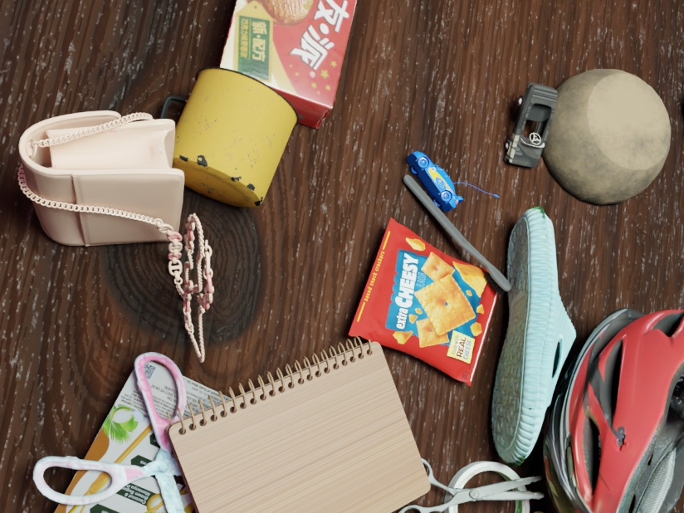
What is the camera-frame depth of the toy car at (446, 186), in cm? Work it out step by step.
Opposite edges: (416, 151), (498, 197)
True size across the line of sight ~ 10.2 cm
Size in pixels = sqrt((498 - 416)**2 + (197 - 151)**2) = 94 px
Focal length ~ 760 px
Depth = focal length * true size / size in pixels = 760 * 10.2 / 94 = 82.5 cm
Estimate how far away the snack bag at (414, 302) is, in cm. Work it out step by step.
Opposite edges: (368, 276), (489, 326)
True size across the line of sight ~ 13.6 cm
Size in pixels = sqrt((489 - 368)**2 + (326 - 276)**2) = 131 px
Depth = focal length * true size / size in pixels = 760 * 13.6 / 131 = 78.9 cm
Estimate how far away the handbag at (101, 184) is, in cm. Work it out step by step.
Opposite edges: (126, 114), (200, 361)
True size across the line of sight ~ 20.6 cm
Size in pixels = sqrt((200 - 126)**2 + (361 - 114)**2) = 258 px
Depth = focal length * true size / size in pixels = 760 * 20.6 / 258 = 60.7 cm
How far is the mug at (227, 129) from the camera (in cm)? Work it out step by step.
Opposite edges: (254, 78), (205, 195)
True size across the line of sight ~ 11.8 cm
Size in pixels = sqrt((254 - 205)**2 + (195 - 78)**2) = 127 px
Depth = focal length * true size / size in pixels = 760 * 11.8 / 127 = 70.6 cm
